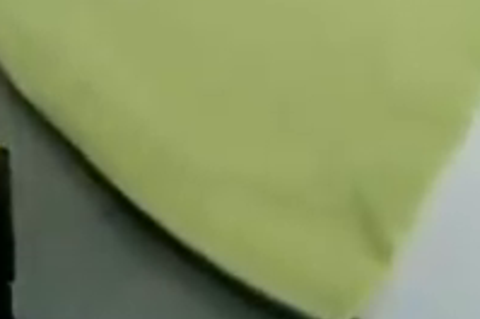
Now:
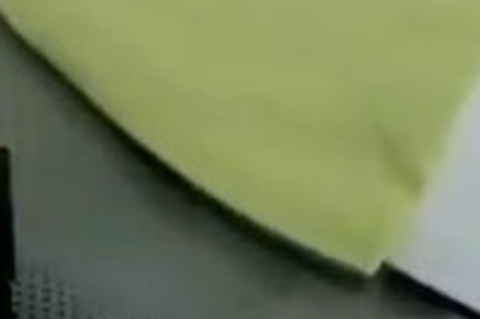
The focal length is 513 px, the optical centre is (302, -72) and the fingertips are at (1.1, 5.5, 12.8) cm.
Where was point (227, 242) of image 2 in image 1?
[210, 294]
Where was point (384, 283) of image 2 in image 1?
out of view
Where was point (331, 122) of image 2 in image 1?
[311, 193]
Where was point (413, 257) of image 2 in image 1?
[381, 315]
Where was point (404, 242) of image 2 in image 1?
[373, 302]
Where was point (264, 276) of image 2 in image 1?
out of view
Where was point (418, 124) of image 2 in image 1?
[391, 198]
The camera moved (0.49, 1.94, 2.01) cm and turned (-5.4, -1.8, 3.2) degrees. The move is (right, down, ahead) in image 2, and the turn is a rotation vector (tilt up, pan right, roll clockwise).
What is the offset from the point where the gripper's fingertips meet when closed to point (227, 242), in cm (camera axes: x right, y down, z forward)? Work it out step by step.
Match in image 1: (210, 294)
Lens distortion: too large to triangulate
Estimated depth ≈ 16.3 cm
Right of the camera ≈ -2.8 cm
Down from the camera ≈ 11.6 cm
From the fingertips = (right, down, depth) - fingertips = (-2.8, 11.6, 16.3) - (1.1, 5.5, 12.8) = (-3.9, 6.1, 3.5) cm
Would closing now pinch that exact spot? no
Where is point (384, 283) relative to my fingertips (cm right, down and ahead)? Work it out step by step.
Match in image 1: out of view, so can't triangulate
Estimated depth ≈ 15.0 cm
Right of the camera ≈ 2.9 cm
Down from the camera ≈ 12.7 cm
From the fingertips = (right, down, depth) - fingertips = (2.9, 12.7, 15.0) - (1.1, 5.5, 12.8) = (1.8, 7.2, 2.2) cm
Would closing now pinch that exact spot? no
